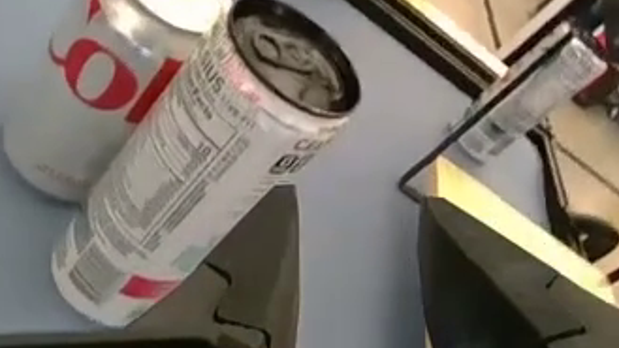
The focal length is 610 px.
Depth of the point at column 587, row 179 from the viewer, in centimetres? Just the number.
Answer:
327.8
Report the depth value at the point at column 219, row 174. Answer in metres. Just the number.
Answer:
0.208
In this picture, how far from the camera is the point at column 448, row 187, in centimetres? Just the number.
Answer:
45.7
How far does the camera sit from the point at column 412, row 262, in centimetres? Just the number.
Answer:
46.2
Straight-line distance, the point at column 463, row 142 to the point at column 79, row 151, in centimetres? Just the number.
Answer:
41.8
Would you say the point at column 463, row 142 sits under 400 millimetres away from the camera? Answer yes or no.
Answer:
No.
